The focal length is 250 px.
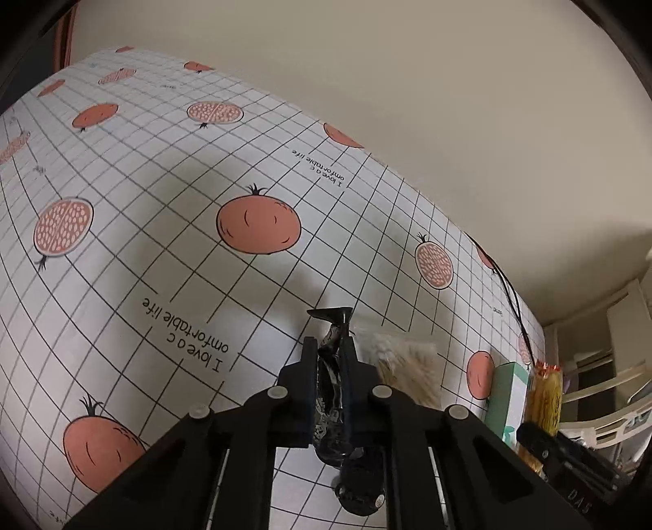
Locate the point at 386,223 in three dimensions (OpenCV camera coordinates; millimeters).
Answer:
(68, -62, 266)

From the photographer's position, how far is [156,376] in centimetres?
12.0

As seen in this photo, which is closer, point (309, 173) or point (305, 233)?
point (305, 233)

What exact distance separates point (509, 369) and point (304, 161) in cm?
34.5

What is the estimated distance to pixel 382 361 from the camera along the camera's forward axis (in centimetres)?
16.2

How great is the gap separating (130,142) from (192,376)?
9.34 inches

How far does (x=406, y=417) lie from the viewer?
0.200 ft

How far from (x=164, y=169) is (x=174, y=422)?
205 mm

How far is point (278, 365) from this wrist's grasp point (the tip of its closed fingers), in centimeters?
4.7

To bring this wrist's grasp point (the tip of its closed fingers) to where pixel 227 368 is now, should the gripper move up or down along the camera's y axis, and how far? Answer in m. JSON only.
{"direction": "down", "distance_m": 0.021}

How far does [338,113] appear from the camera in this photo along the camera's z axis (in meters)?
0.32

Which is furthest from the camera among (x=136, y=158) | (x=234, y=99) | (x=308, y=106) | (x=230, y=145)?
(x=308, y=106)

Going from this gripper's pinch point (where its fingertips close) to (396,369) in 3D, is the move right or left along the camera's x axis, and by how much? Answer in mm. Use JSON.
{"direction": "right", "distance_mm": 50}

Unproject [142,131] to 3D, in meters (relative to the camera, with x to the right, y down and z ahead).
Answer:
(-0.197, -0.161, 0.180)

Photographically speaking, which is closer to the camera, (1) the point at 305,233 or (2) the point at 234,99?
(1) the point at 305,233

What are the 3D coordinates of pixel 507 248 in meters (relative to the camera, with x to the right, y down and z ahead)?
(0.352, -0.062, 0.385)

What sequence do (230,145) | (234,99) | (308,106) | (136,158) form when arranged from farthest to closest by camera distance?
(308,106) > (234,99) > (230,145) > (136,158)

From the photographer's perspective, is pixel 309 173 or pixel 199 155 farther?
pixel 309 173

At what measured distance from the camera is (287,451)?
135 mm

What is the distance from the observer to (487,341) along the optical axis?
26.9 cm

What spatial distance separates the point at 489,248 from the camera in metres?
0.41

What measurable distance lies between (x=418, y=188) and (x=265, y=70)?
1.077 ft

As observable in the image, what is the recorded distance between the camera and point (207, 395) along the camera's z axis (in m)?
0.13

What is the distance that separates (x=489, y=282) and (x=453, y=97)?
284mm

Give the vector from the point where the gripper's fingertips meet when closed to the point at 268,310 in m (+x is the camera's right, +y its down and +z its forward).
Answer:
(-0.039, -0.014, 0.041)

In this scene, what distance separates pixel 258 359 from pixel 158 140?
23.5cm

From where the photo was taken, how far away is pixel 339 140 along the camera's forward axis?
30.0 cm
